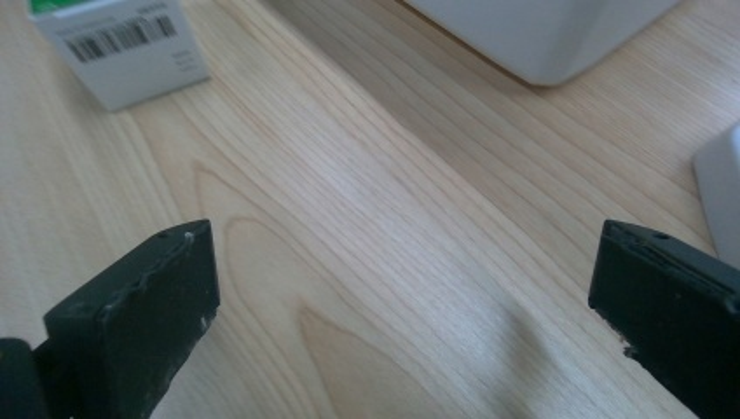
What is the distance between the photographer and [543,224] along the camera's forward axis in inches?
5.26

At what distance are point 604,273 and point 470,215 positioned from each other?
0.192ft

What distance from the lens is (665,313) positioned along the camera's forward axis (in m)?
0.067

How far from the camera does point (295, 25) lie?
19.0cm

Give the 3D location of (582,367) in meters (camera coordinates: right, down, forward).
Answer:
(0.063, 0.047, 0.111)

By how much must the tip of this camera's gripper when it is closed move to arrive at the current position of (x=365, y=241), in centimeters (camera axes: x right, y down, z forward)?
(-1.0, 0.5, 2.0)

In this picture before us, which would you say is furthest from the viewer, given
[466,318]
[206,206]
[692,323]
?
[206,206]

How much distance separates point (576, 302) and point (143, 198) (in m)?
0.157

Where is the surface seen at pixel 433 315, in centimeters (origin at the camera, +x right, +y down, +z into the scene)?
(2.0, 3.3, 11.9)

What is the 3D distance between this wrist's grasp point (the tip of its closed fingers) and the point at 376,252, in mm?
20

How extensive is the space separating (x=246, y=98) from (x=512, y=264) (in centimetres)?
12.8

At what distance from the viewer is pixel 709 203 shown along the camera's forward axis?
0.133 meters

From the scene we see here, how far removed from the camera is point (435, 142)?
15.3 cm

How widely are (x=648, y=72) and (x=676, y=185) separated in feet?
0.202

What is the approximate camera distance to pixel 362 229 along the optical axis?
0.134 metres

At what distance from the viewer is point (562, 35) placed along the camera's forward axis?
13.6 centimetres

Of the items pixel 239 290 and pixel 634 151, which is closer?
pixel 239 290

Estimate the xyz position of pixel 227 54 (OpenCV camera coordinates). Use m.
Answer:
(-0.068, -0.074, 0.181)

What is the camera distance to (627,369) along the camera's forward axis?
111 mm

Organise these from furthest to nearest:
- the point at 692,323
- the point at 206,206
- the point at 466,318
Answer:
the point at 206,206, the point at 466,318, the point at 692,323

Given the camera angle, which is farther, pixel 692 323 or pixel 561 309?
pixel 561 309

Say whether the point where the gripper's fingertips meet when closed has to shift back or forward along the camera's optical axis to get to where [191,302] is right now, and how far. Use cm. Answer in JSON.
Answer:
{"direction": "back", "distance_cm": 3.7}

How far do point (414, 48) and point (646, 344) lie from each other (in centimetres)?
15.3

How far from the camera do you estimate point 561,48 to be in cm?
14.0

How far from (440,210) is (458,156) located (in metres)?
0.026

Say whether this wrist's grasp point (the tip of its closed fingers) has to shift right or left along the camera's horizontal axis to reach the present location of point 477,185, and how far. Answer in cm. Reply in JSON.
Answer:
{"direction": "right", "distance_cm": 3.2}

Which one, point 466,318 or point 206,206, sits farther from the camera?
point 206,206
